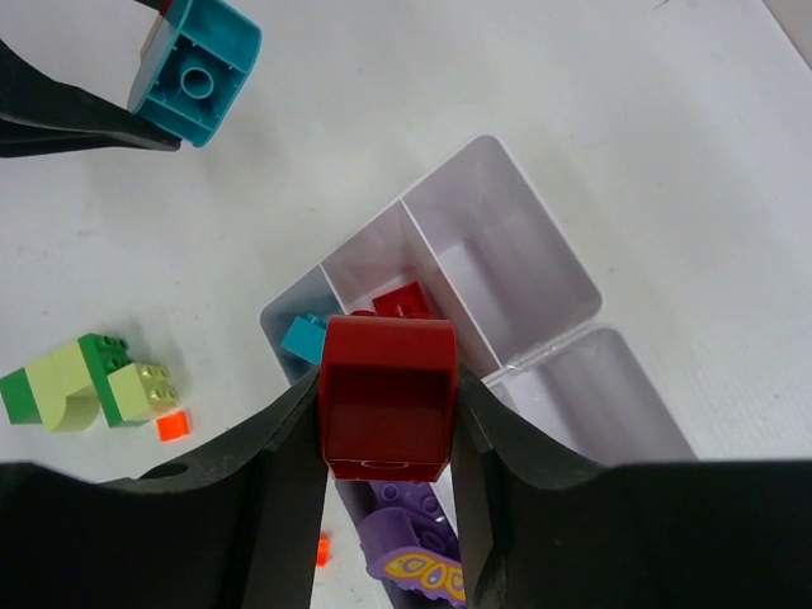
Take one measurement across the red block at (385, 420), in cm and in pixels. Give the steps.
True size ≈ 4.2 cm
Opposite edges: (382, 480), (391, 319)
Apparent size = √((391 - 382)² + (480 - 319)²) = 161 px
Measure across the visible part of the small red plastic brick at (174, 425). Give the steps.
True size ≈ 2.1 cm
Opposite edges: (158, 431), (188, 421)
Apparent size = √((188 - 158)² + (431 - 421)²) = 32 px
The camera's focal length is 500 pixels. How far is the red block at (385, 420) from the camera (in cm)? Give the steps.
Depth = focal length × true size / apparent size = 500 × 4.2 / 161 = 13.0 cm
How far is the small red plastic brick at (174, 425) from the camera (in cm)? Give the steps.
Depth = focal length × true size / apparent size = 500 × 2.1 / 32 = 32.8 cm
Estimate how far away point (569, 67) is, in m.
0.369
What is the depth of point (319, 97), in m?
0.379
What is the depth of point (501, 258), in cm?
32.7
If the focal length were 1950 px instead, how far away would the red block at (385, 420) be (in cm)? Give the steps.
Depth = focal length × true size / apparent size = 1950 × 4.2 / 161 = 50.9 cm
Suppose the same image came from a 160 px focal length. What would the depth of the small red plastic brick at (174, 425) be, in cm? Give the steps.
Depth = focal length × true size / apparent size = 160 × 2.1 / 32 = 10.5 cm
